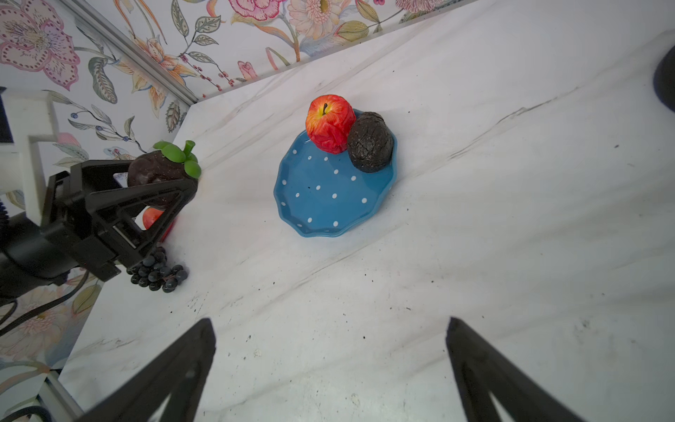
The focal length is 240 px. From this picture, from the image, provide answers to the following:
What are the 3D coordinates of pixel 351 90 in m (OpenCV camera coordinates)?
(0.039, -0.185, 0.419)

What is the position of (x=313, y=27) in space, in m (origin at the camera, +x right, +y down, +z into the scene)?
(-0.034, -0.343, 0.497)

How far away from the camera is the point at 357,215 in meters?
0.306

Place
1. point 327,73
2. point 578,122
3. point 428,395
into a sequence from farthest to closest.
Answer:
point 327,73
point 578,122
point 428,395

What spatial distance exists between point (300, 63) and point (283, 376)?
563mm

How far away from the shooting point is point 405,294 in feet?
0.830

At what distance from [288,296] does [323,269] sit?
0.061 m

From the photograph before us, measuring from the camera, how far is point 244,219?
0.418m

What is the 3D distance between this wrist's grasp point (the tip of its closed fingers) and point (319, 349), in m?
0.209

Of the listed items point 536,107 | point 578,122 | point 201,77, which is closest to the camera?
point 578,122

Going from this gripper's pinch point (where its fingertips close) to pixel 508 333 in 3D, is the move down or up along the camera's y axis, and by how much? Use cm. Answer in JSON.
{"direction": "down", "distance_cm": 5.6}

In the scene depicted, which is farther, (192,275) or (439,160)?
(192,275)

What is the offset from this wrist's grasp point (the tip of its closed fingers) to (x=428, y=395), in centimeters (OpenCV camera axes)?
(8.9, 11.3, 11.8)

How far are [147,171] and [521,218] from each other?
0.359 meters

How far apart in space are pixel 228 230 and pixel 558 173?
460 millimetres

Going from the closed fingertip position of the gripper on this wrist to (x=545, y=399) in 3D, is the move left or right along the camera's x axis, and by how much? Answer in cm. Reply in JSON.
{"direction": "right", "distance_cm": 5.3}

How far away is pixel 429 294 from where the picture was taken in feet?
0.799

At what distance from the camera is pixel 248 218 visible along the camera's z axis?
415mm

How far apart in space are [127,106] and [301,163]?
59.8 cm

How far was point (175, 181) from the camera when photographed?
0.225 m

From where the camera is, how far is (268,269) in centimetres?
35.1

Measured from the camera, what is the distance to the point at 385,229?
292 millimetres

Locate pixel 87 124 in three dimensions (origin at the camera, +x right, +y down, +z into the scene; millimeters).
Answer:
(-592, -175, 575)

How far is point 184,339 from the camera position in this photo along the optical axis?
8.0 cm

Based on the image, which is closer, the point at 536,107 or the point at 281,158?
the point at 536,107

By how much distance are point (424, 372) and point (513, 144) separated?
0.242 m

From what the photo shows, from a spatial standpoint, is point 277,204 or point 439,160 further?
point 277,204
